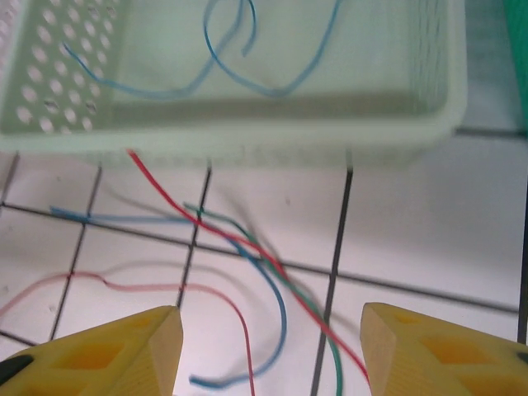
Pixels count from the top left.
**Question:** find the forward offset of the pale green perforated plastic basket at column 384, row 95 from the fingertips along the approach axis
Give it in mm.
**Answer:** Looks like 154 mm.

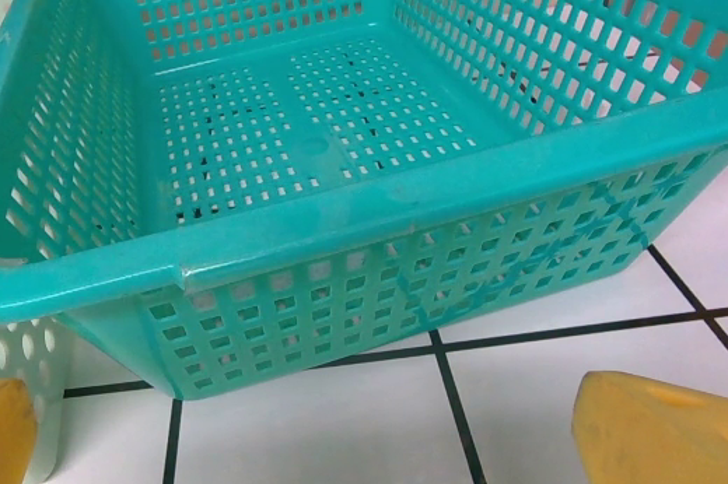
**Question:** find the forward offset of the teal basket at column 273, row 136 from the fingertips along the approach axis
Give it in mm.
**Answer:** Looks like 248 mm.

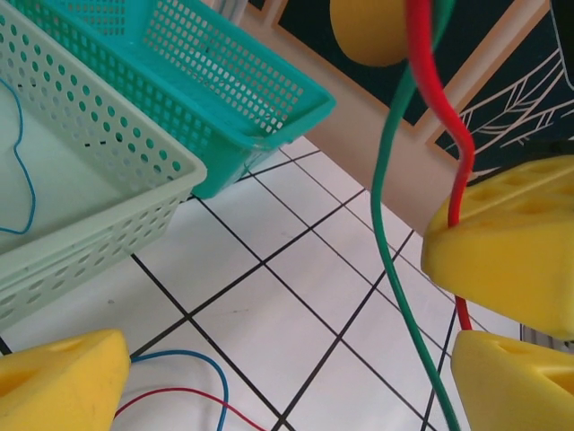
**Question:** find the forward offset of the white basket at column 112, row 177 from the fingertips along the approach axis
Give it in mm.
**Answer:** Looks like 228 mm.

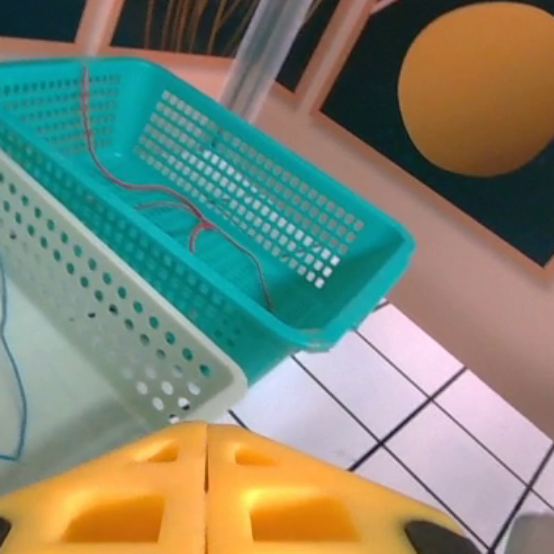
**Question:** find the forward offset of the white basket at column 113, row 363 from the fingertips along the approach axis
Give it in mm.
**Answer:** Looks like 261 mm.

